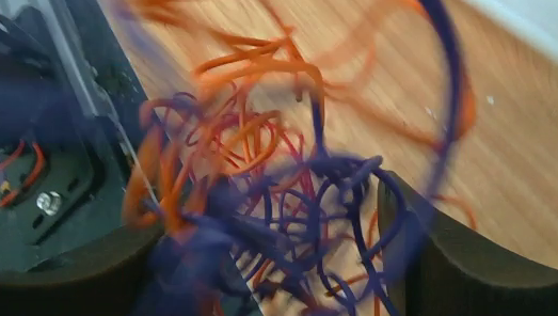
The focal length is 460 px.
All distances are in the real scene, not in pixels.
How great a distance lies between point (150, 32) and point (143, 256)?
0.838 ft

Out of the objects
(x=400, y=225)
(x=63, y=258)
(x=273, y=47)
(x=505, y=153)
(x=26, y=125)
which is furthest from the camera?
(x=26, y=125)

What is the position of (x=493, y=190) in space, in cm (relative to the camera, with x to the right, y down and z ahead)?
(8.5, 1.3, 17.5)

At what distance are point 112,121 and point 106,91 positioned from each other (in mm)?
30

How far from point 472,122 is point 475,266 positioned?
0.417 feet

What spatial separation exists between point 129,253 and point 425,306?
56 millimetres

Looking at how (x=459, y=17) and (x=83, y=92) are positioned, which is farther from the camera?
(x=83, y=92)

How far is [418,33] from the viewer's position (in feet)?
0.681

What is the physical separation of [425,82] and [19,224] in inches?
10.79

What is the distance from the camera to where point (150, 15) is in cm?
31.6

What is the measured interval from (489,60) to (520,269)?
142 millimetres

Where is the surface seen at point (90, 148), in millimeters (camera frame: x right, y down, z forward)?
(-121, -7, 308)

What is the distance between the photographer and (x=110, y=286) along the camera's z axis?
7.3 centimetres

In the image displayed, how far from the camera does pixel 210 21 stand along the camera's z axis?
0.283m

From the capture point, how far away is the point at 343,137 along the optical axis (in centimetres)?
21.6

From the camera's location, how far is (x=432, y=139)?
0.633ft

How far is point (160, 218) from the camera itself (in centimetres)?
10.6

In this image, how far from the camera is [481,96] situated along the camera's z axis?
0.186 meters

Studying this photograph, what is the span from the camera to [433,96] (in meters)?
0.197

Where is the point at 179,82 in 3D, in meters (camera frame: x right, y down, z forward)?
(-0.059, -0.046, 0.280)

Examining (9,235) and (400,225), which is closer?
(400,225)

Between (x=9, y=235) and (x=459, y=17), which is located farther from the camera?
(x=9, y=235)

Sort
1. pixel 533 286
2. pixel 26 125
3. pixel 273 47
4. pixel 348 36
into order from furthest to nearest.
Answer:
pixel 26 125, pixel 273 47, pixel 348 36, pixel 533 286
